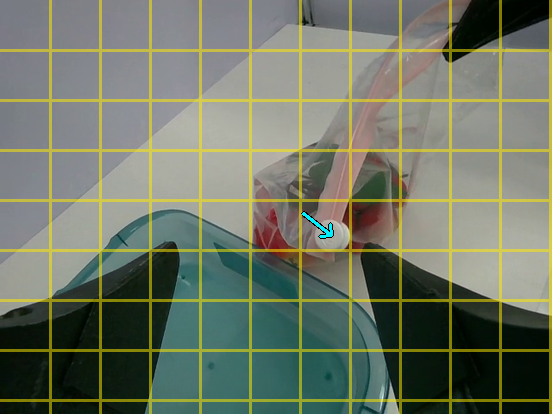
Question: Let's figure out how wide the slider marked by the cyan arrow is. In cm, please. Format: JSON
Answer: {"answer_cm": 1.9}

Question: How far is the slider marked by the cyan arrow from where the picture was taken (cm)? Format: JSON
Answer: {"answer_cm": 18.4}

